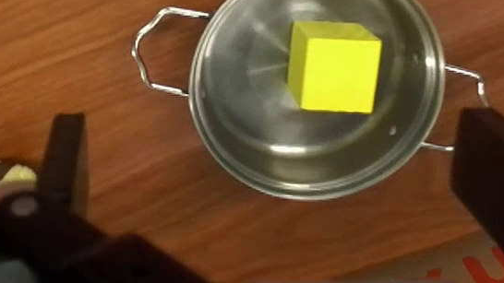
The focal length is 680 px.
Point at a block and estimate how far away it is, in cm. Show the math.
Position in the image: (340, 75)
Opposite edges: (288, 63), (379, 71)
Size in the image = √((379 − 288)² + (71 − 63)²) = 91 px
True size ≈ 3.7 cm
Distance from the camera = focal length × true size / size in the image = 680 × 3.7 / 91 = 27.6 cm
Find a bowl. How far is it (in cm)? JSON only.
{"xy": [240, 100], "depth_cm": 30.7}
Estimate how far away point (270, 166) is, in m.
0.307
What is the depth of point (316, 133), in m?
0.309
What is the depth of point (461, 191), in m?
0.160
